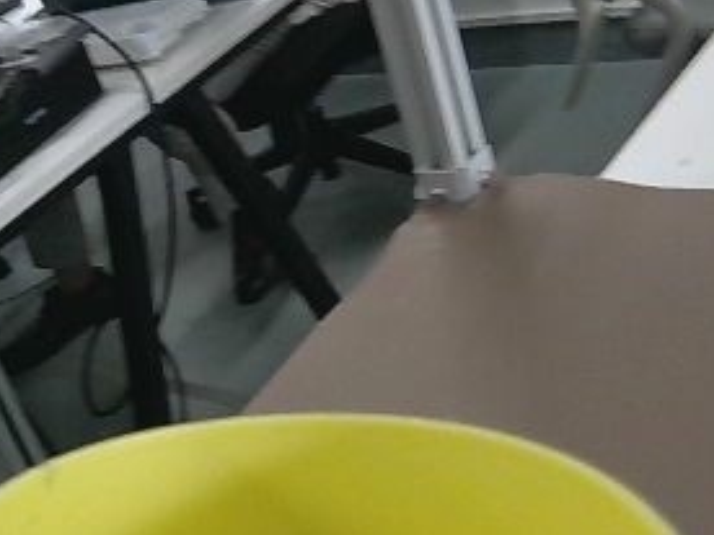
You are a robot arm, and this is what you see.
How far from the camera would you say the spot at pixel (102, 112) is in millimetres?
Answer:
1252mm
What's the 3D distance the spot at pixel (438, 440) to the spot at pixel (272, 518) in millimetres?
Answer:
23mm
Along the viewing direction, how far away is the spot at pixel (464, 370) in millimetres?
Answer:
622mm
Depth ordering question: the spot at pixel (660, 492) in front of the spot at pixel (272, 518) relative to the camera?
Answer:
No
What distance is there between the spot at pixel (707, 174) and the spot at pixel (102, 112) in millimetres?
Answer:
604mm
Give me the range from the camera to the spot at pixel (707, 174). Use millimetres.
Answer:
1032mm
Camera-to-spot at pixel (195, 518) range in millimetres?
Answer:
150mm
